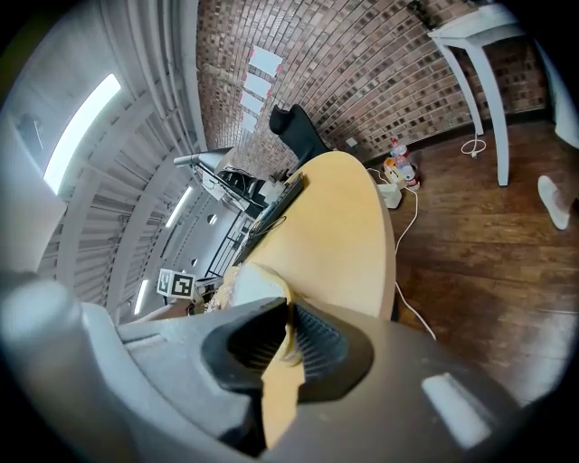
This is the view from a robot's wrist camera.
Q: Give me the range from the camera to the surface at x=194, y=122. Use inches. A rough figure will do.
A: 74 inches
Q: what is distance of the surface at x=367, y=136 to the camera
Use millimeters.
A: 1060 millimeters
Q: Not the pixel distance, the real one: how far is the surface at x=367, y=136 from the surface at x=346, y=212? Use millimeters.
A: 1430 millimeters
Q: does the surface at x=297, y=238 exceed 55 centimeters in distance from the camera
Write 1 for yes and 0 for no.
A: 0
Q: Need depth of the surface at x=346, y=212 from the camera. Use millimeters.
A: 160 millimeters
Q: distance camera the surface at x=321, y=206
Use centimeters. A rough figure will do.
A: 22 centimeters
